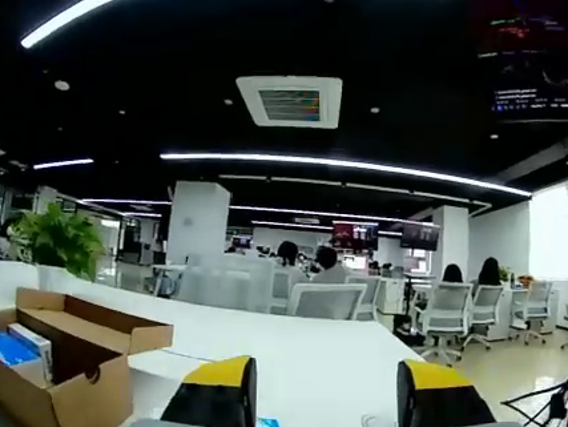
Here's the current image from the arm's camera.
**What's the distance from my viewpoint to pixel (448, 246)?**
I'd say 4.561 m.

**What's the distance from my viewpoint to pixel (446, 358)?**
I'd say 2.432 m.

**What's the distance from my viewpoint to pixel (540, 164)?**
I'd say 2.863 m.

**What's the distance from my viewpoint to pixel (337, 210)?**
I'd say 4.691 m.

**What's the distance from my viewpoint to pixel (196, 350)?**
I'd say 0.592 m.

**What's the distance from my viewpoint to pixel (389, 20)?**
I'd say 1.645 m.

